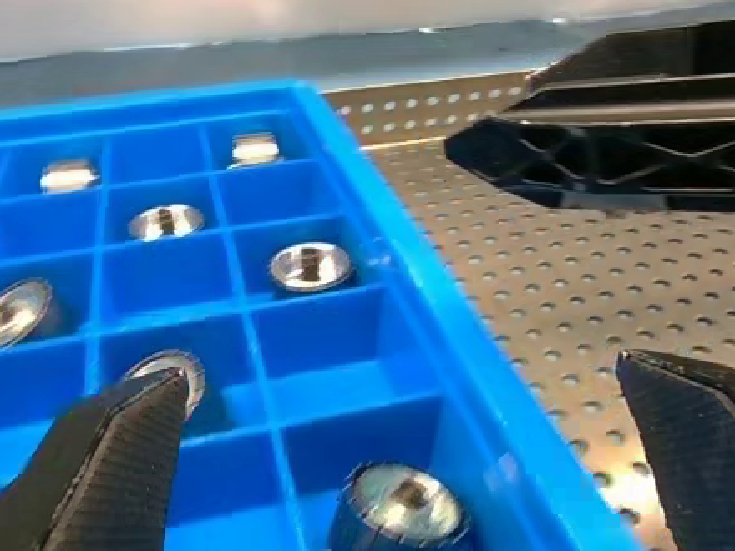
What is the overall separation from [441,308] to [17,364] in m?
0.143

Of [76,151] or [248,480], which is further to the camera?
[76,151]

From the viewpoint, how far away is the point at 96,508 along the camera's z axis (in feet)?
0.223

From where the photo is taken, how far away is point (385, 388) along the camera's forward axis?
0.809 ft

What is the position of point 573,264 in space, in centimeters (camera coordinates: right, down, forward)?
(10.3, -0.5, 33.0)

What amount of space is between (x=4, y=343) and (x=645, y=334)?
0.259 meters

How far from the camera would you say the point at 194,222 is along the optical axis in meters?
0.304

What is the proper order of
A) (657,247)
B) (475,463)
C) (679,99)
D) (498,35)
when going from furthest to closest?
(498,35) > (657,247) > (475,463) > (679,99)

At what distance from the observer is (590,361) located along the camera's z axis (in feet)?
0.881

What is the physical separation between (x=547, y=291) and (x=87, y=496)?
0.267 meters

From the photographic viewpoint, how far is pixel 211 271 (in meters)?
0.280

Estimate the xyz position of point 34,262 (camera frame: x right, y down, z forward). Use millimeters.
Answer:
(-133, -5, 257)

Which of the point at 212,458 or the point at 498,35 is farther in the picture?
the point at 498,35

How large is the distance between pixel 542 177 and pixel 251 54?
519 mm

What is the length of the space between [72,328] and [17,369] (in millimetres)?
39

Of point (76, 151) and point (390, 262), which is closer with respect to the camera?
point (390, 262)

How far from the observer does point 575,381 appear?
26.1cm

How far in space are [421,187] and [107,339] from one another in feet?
0.739

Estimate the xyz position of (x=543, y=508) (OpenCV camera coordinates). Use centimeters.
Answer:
(4.0, 5.3, 14.8)

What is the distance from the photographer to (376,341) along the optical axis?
0.254 m

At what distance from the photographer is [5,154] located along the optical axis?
33.9cm

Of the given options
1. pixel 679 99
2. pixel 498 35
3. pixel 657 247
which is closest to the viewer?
pixel 679 99

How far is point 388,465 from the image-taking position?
0.625ft
